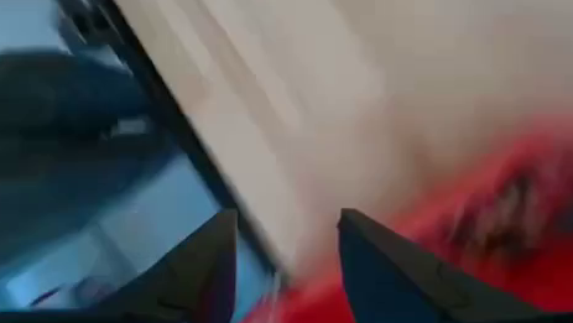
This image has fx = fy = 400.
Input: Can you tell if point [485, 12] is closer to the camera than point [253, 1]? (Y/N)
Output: Y
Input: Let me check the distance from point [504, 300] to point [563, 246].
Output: 10.7 inches
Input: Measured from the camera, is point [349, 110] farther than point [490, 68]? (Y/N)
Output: Y
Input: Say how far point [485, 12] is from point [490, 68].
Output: 1.4 inches
